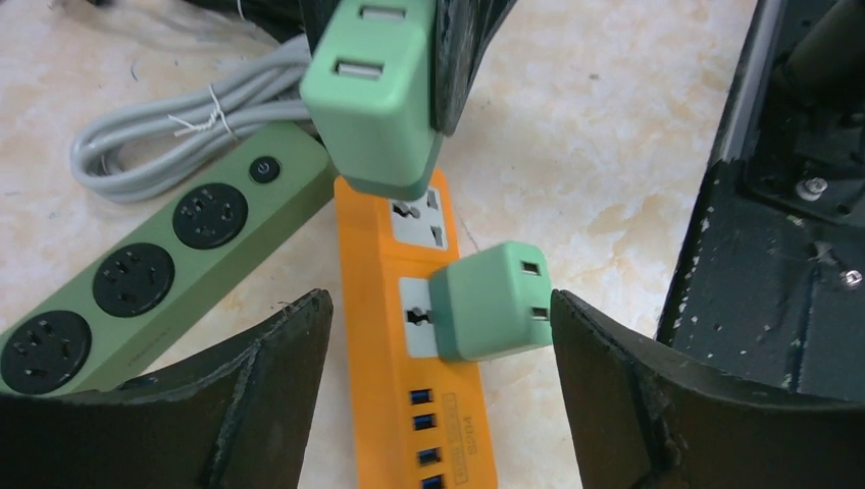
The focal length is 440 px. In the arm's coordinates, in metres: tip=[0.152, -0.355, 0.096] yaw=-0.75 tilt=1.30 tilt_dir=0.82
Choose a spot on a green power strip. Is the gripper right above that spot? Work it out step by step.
Green power strip: at (118, 315)
Going straight down, the gripper lands at: (440, 321)
Gap right in the image ≈ -0.146 m
Gap up in the image ≈ 0.009 m
Image right, in the arm's axes = (cos(yaw), sin(yaw)) = (cos(-0.75), sin(-0.75)) = (0.732, -0.682)
Image up, in the arm's axes = (-sin(yaw), cos(yaw)) = (0.682, 0.732)
Move = gap right × image right + gap up × image up = -0.146 × (0.732, -0.682) + 0.009 × (0.682, 0.732) = (-0.101, 0.106) m
Goal = tip + move = (0.152, -0.355) + (-0.101, 0.106) = (0.051, -0.249) m
Distance to move = √((-0.101)² + 0.106²) = 0.146 m
Lined up (within 0.02 m)? 0.146 ≥ 0.02, so no
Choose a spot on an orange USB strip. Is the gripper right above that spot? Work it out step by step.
Orange USB strip: at (418, 408)
Going straight down, the gripper lands at: (440, 321)
Gap right in the image ≈ -0.007 m
Gap up in the image ≈ -0.032 m
Image right, in the arm's axes = (cos(yaw), sin(yaw)) = (cos(-0.75), sin(-0.75)) = (0.732, -0.682)
Image up, in the arm's axes = (-sin(yaw), cos(yaw)) = (0.682, 0.732)
Move = gap right × image right + gap up × image up = -0.007 × (0.732, -0.682) + (-0.032) × (0.682, 0.732) = (-0.027, -0.019) m
Goal = tip + move = (0.152, -0.355) + (-0.027, -0.019) = (0.125, -0.374) m
Distance to move = √((-0.027)² + (-0.019)²) = 0.033 m
Lined up (within 0.02 m)? 0.033 ≥ 0.02, so no
